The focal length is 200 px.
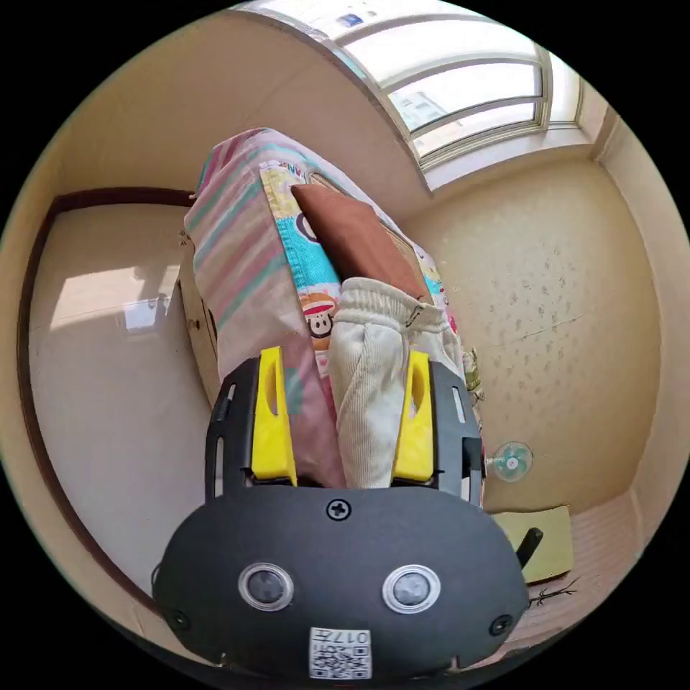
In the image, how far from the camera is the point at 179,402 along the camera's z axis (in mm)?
544

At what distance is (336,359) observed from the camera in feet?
0.758

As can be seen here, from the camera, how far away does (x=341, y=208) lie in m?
0.317

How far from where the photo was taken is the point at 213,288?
343mm

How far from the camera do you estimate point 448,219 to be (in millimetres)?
1382

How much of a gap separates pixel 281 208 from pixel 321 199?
0.234ft

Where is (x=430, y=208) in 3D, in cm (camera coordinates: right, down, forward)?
(72.5, -124.2, 141.6)

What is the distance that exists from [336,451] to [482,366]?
1.697 metres

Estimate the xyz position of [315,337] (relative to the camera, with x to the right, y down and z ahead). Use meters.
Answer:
(-0.038, -0.017, 0.244)

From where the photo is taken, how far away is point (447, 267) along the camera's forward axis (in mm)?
1503

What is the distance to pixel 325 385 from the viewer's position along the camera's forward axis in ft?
0.818

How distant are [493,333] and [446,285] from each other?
56.1 cm

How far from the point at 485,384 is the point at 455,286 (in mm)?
881

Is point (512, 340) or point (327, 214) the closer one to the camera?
point (327, 214)

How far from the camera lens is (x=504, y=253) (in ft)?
3.961

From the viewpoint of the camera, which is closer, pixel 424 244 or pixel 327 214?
pixel 327 214

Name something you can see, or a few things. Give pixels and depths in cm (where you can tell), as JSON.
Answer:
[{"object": "patterned bedsheet", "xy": [237, 272], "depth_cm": 29.7}, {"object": "brown folded cloth", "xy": [351, 237], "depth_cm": 28.2}, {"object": "small fan", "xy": [509, 461], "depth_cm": 121.1}, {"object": "glossy floor", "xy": [108, 373]}]
